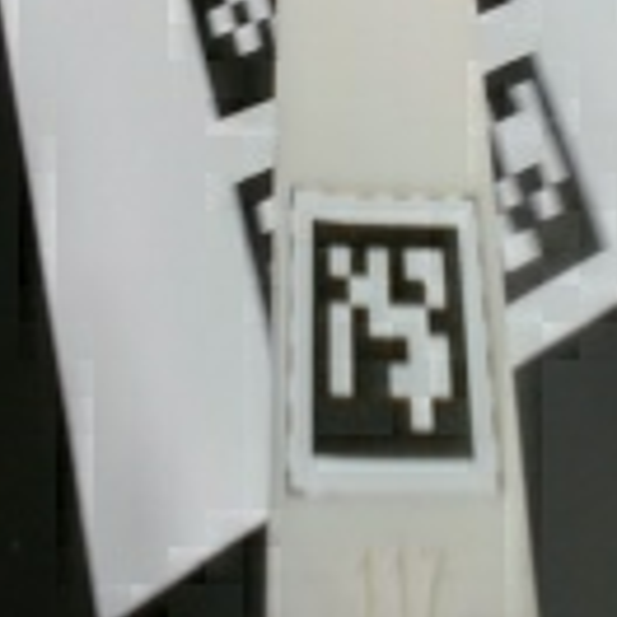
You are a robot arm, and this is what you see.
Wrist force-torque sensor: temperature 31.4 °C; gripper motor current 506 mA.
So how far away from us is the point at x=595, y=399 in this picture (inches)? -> 8.3 inches
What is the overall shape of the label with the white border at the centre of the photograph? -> Rectangular
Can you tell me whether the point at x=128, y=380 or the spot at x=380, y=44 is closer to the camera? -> The spot at x=380, y=44
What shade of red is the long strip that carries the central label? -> It is off-white, not red.
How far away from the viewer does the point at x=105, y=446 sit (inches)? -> 7.5 inches
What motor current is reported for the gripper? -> The reported gripper motor current is 506 mA.
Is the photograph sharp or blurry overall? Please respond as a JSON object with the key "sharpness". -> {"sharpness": "blurry"}
